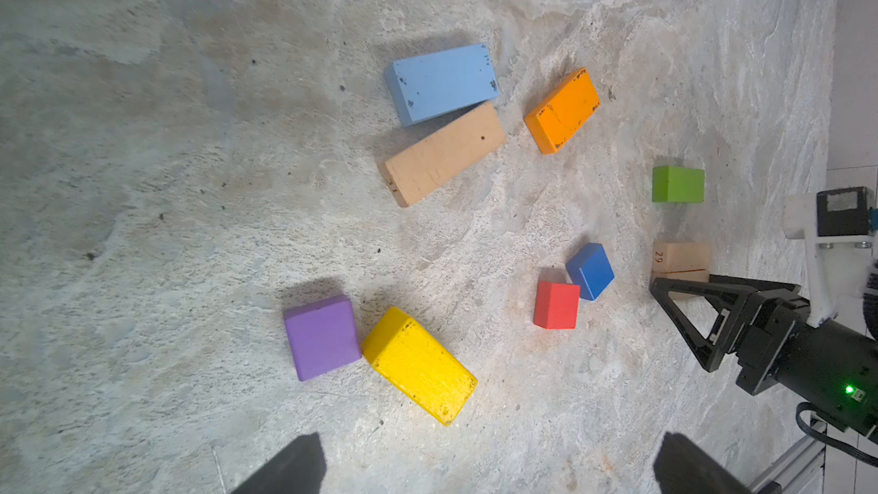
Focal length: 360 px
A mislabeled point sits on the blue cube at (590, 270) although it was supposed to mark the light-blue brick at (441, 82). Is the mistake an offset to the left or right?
Right
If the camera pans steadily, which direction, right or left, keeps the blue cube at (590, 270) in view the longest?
Right
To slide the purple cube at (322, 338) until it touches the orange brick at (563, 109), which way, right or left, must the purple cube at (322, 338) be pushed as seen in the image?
Right
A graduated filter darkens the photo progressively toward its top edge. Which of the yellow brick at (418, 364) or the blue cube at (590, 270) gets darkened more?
The blue cube
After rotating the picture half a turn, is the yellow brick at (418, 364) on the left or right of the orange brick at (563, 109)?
Right
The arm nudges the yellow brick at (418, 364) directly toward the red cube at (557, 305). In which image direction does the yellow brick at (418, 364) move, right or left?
Right
